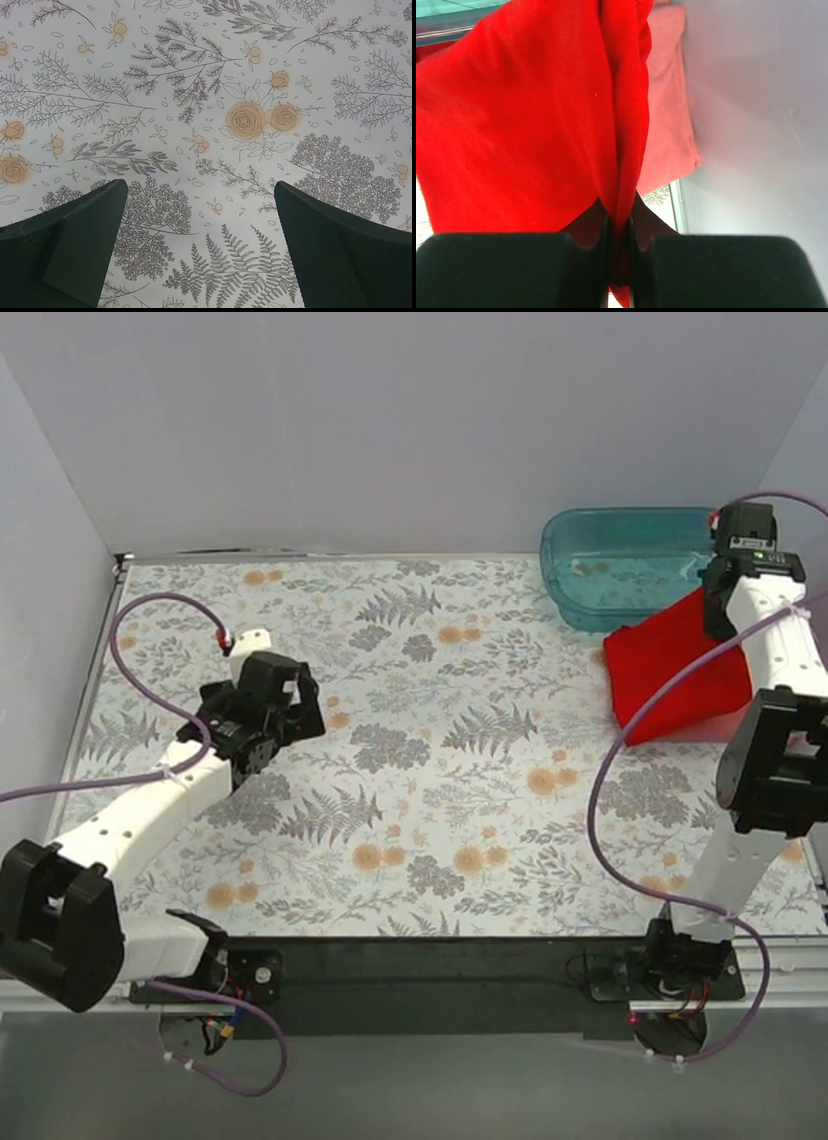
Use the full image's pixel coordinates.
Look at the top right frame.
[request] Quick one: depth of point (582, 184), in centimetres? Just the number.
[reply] 16.5
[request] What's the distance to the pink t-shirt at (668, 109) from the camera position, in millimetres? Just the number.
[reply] 290
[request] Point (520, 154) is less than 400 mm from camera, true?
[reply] yes
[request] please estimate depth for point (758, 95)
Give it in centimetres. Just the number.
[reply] 20.8
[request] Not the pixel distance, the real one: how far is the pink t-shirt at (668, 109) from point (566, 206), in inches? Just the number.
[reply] 6.7
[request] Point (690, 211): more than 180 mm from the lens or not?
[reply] yes
